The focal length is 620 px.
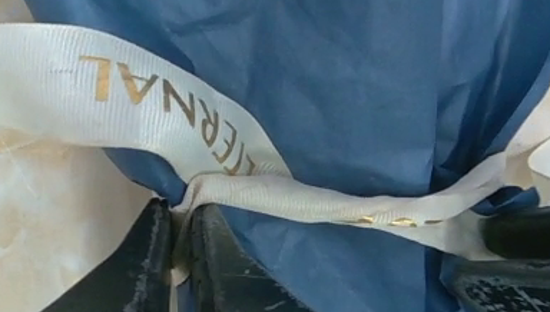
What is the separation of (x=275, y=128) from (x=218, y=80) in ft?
0.063

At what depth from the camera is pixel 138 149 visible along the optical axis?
0.442ft

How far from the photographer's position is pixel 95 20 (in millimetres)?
136

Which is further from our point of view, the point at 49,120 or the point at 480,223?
the point at 480,223

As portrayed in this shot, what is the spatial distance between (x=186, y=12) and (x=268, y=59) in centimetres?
2.3

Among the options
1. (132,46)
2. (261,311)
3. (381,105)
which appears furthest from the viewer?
(381,105)

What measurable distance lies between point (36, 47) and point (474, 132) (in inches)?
5.00

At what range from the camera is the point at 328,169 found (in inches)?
6.36

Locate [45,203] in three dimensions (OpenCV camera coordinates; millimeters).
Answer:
(-66, 14, 171)

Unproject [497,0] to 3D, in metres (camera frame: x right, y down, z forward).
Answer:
(0.060, -0.043, 0.178)

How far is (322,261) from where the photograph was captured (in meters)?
0.165

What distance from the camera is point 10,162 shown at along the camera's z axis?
0.545 ft

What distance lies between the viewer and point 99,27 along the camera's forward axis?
0.137 meters

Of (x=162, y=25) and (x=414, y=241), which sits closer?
(x=162, y=25)

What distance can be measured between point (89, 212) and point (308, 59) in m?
0.078

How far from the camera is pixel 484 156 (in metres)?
0.191

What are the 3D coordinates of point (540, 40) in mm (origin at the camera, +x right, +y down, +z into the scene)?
(74, -33, 186)

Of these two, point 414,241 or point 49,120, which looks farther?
point 414,241

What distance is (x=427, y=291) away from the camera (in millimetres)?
180

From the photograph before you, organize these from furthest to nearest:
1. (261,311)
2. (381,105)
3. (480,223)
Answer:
(480,223)
(381,105)
(261,311)

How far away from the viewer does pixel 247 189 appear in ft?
0.488

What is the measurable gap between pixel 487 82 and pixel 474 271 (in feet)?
0.176
